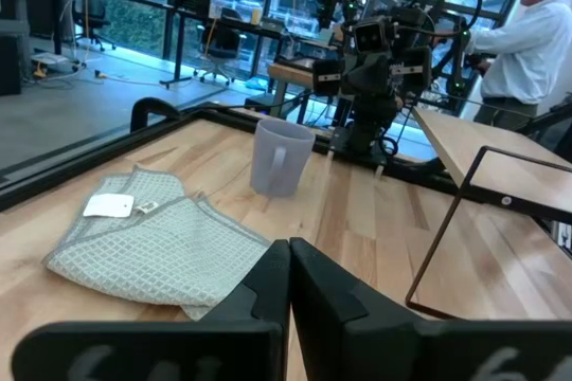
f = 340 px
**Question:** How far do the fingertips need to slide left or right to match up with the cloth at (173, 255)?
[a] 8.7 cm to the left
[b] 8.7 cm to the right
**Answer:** [a]

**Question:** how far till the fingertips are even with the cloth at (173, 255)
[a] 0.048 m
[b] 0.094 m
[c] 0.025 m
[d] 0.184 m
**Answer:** [d]

